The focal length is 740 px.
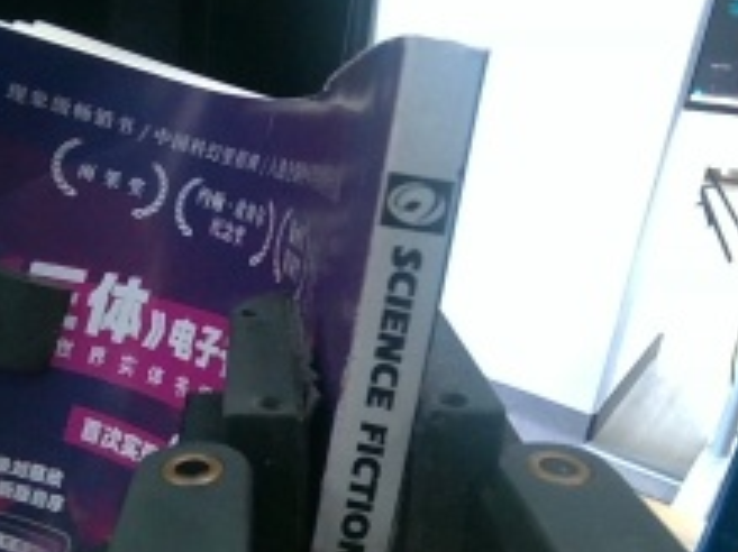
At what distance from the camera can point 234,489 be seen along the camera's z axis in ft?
0.219

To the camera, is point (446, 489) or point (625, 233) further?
point (625, 233)

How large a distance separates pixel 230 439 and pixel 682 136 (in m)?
1.825

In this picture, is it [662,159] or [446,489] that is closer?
[446,489]

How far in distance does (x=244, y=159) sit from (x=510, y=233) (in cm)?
179.3

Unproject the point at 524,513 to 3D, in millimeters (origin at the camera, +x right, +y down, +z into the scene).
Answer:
(14, 21, 67)

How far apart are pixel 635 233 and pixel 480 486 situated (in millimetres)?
1823

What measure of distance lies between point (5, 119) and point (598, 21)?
1790 millimetres

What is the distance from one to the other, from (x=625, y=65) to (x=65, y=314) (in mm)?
1769

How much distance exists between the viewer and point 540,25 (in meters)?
1.823

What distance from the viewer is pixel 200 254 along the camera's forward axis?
0.576 ft

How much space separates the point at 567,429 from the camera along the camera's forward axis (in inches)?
73.81

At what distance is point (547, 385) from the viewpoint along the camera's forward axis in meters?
1.950

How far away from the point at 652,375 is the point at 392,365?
2415 millimetres

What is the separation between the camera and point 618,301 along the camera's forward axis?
1.839m

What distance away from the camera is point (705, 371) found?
2412 mm

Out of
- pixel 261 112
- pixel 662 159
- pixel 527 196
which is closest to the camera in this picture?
pixel 261 112

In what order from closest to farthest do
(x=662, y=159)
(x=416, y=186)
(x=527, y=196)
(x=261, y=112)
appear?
(x=416, y=186) → (x=261, y=112) → (x=662, y=159) → (x=527, y=196)

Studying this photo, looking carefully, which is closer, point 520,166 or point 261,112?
point 261,112

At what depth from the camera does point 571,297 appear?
6.173ft

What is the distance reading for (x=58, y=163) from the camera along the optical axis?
0.170 m

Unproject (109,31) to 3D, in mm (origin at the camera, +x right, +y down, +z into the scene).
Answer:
(-535, -504, 1470)

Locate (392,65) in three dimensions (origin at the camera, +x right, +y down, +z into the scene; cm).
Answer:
(0.2, -2.0, 7.2)
